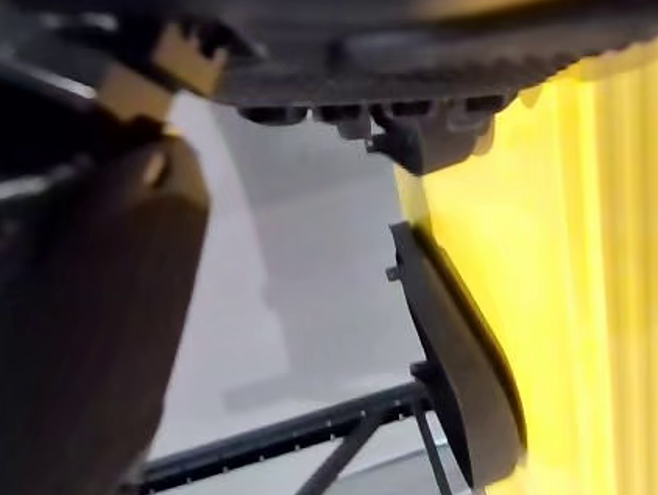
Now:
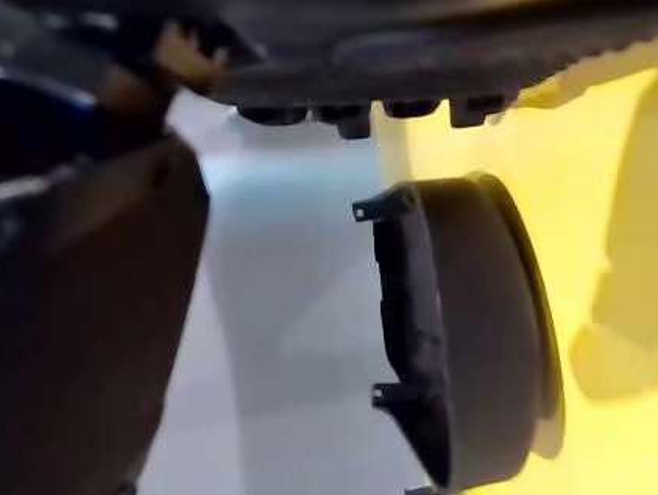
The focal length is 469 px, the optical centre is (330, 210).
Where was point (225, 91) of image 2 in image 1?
on the gripper
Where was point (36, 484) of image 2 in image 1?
on the gripper
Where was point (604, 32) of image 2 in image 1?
on the gripper
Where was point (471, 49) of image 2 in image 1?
on the gripper
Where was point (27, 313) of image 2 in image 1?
on the gripper
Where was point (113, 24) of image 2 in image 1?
on the gripper
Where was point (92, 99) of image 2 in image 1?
on the gripper
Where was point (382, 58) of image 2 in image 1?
on the gripper
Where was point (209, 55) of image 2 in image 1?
on the gripper
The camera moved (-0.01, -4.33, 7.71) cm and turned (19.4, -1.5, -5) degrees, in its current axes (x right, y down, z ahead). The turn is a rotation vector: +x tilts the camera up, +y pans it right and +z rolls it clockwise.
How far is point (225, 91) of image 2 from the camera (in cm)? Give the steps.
Same point in image 1: it moves with the camera, so can't triangulate
Estimated depth ≈ 7.4 cm
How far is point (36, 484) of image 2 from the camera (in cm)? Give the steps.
Same point in image 1: it moves with the camera, so can't triangulate
Estimated depth ≈ 4.9 cm
